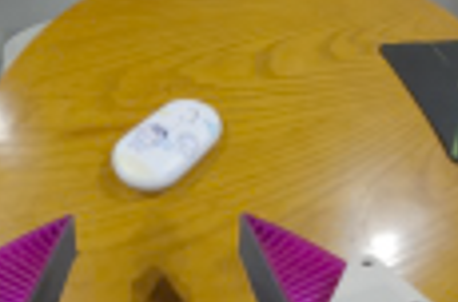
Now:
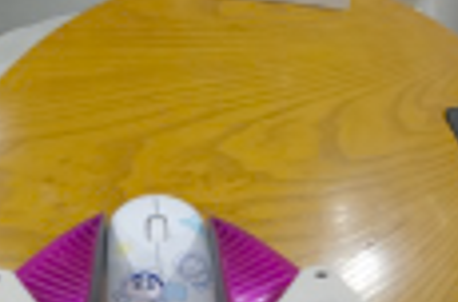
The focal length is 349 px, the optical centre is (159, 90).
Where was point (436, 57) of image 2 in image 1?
[381, 8]
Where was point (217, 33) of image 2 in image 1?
[184, 3]
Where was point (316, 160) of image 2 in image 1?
[250, 77]
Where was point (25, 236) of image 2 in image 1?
[50, 129]
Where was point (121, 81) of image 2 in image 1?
[113, 38]
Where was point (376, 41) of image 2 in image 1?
out of view
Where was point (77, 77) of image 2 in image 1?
[84, 38]
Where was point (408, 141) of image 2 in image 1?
[335, 66]
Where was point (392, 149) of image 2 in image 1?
[318, 70]
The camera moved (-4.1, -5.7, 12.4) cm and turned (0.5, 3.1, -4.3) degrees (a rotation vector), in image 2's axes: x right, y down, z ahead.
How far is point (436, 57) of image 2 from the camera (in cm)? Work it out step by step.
In image 1: (381, 8)
Lens distortion: too large to triangulate
Depth ≈ 36.3 cm
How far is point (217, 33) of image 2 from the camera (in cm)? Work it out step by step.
In image 1: (184, 3)
Lens distortion: small
With the camera's turn undone = (184, 3) rotated by (-0.5, -3.1, 4.3) degrees = (171, 8)
Parallax in x = 171 − 217 = -46 px
Pixels from centre = 171 − 159 = 12 px
Depth = (focal length × move right − pixels from centre × move ahead) ÷ parallax = (349 × (-4.1) − 12 × 12.4) ÷ (-46) = (-1430.9 − 148.8) ÷ (-46) = -1579.7 ÷ (-46) = 34.3 cm
